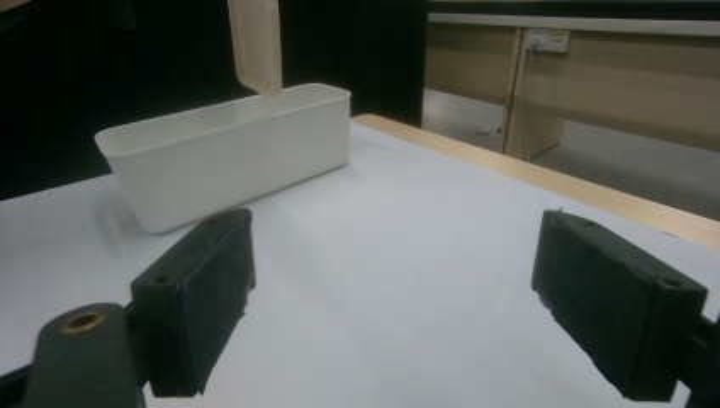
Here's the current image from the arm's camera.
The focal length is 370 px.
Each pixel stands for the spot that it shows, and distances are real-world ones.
point-to-point distance the spot at [182, 303]–the spot at [498, 322] ... 24.4 centimetres
more distant of the spot at [146, 356] / the spot at [165, 31] ... The spot at [165, 31]
range to the spot at [418, 189] ... 43.6 centimetres
the spot at [647, 152] observed depth ... 202.1 centimetres
the spot at [78, 148] or the spot at [498, 322] farther away ... The spot at [78, 148]
range to the spot at [182, 303] ... 6.6 centimetres
